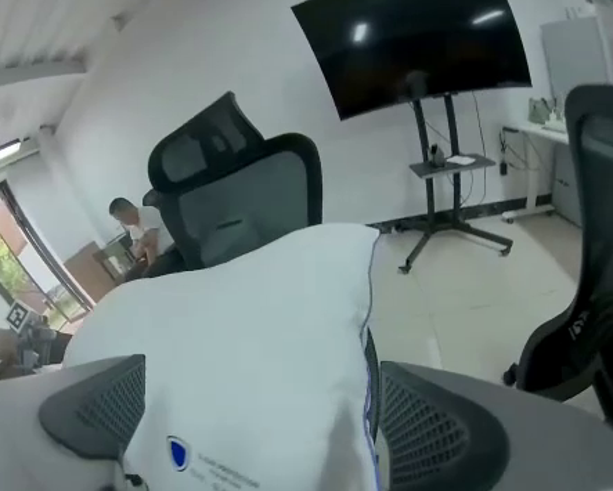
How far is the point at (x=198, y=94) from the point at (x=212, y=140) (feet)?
approx. 4.8 feet
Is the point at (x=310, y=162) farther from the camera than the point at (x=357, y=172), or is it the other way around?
the point at (x=357, y=172)
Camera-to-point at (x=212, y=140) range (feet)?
approx. 1.5 feet
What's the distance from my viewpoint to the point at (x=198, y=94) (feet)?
approx. 4.5 feet
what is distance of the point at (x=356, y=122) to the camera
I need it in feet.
approx. 4.6 feet
